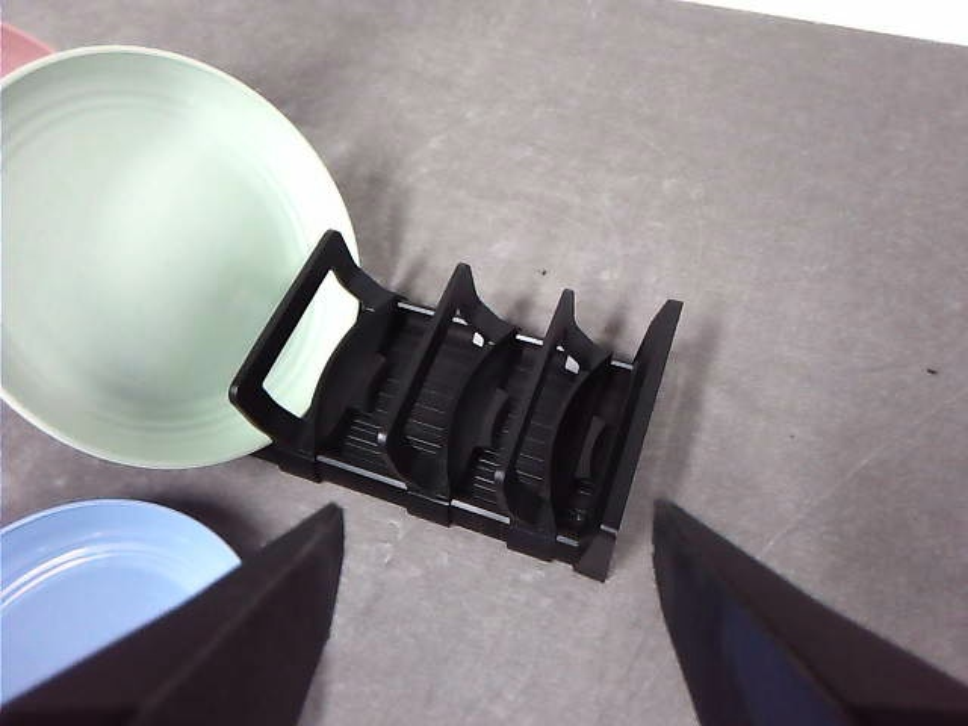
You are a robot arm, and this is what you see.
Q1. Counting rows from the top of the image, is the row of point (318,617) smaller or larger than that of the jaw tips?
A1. Larger

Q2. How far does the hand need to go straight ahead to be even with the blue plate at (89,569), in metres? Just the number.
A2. 0.179

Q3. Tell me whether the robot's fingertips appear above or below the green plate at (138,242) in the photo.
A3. Below

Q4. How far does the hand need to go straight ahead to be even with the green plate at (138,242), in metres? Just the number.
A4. 0.234

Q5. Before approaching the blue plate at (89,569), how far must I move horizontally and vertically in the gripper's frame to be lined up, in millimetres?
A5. 205 left, 150 down

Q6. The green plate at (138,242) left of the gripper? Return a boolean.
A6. True

